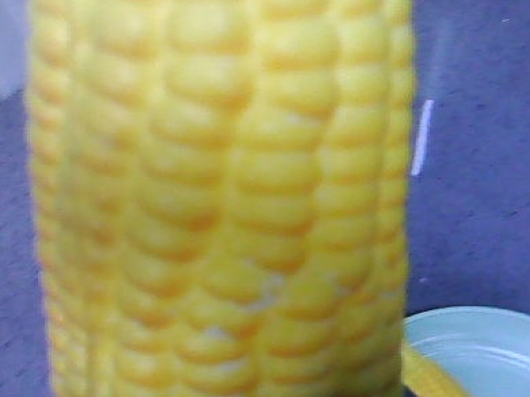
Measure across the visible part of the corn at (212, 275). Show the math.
True span ~ 4.6 cm
Opposite edges: (42, 275), (405, 275)
Apparent span = 405 - 42 = 363 px
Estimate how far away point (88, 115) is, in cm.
7.2
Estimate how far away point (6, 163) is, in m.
0.524
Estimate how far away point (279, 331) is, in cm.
7.7
